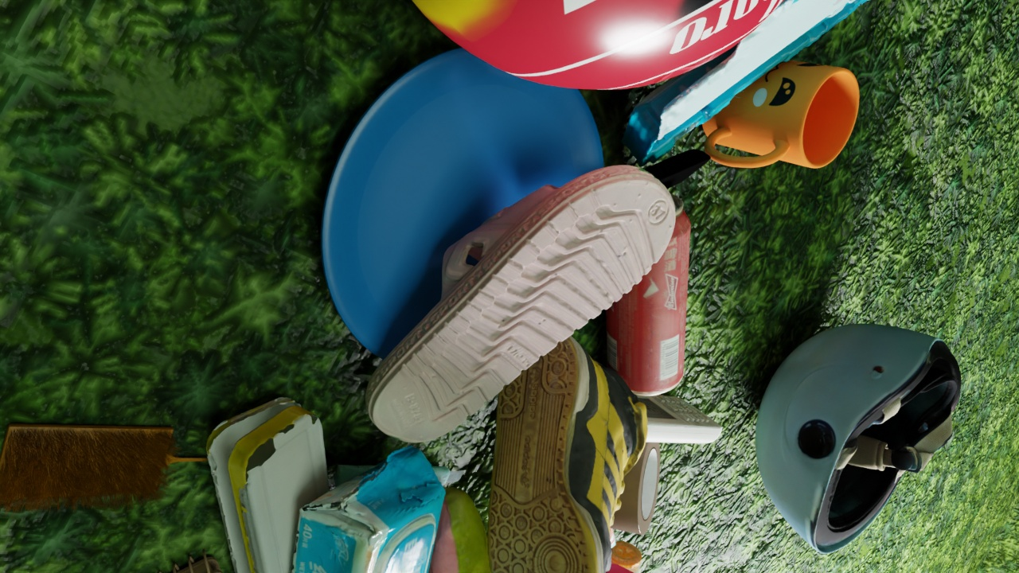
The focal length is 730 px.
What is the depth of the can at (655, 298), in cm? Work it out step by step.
Edge pixels: (674, 196), (664, 394)
Physical size across the line of sight ≈ 16.4 cm
Size in the image = √((674 − 664)² + (394 − 196)²) = 198 px
Depth = focal length × physical size ÷ size in the image = 730 × 16.4 ÷ 198 = 60.5 cm
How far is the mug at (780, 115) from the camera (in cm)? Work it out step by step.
Edge pixels: (703, 124), (854, 124)
Physical size across the line of sight ≈ 12.4 cm
Size in the image = 854 − 703 = 151 px
Depth = focal length × physical size ÷ size in the image = 730 × 12.4 ÷ 151 = 59.9 cm
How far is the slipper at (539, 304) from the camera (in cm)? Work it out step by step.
Edge pixels: (370, 420), (664, 186)
Physical size across the line of sight ≈ 24.6 cm
Size in the image = √((664 − 370)² + (420 − 186)²) = 376 px
Depth = focal length × physical size ÷ size in the image = 730 × 24.6 ÷ 376 = 47.8 cm
